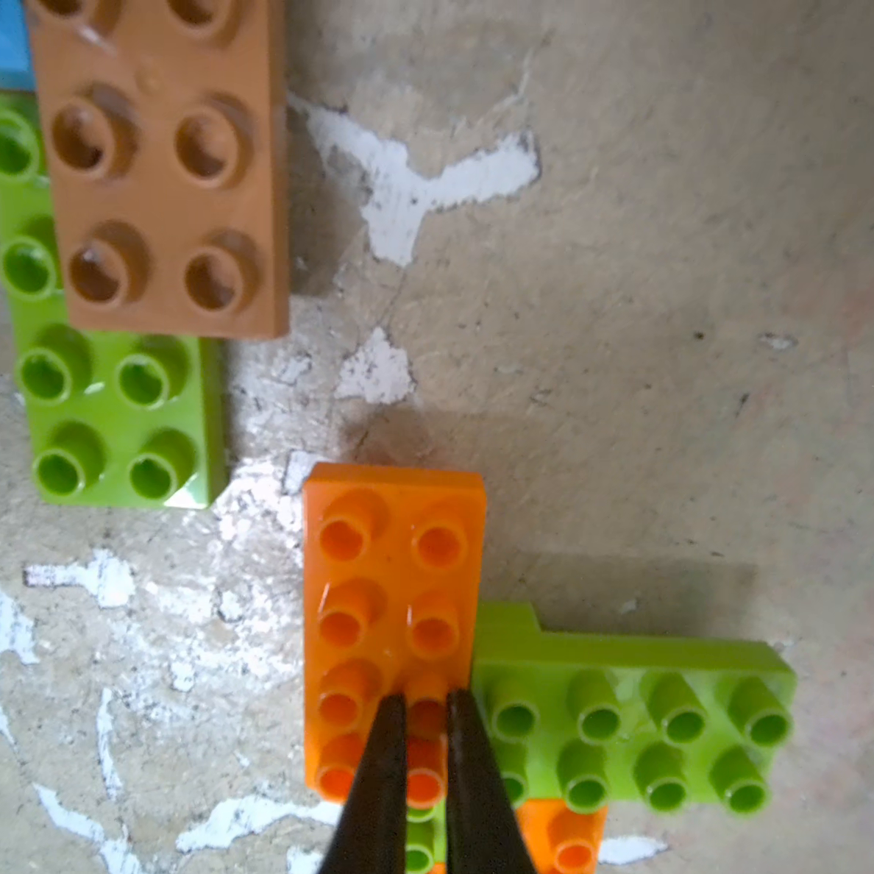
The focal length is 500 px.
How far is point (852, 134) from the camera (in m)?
0.087
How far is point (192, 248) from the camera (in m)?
0.070
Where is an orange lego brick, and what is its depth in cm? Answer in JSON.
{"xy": [160, 81], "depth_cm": 6.6}
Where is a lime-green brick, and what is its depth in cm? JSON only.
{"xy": [121, 393], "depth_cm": 8.3}
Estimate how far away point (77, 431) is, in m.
0.088
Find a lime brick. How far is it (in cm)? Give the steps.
Location: (655, 722)
Endpoints: (618, 800), (638, 636)
Apparent size = sqrt((638 - 618)^2 + (800 - 636)^2) = 165 px
Actual size ≈ 3.3 cm
Distance from the camera = focal length * actual size / apparent size = 500 * 3.3 / 165 = 10.0 cm
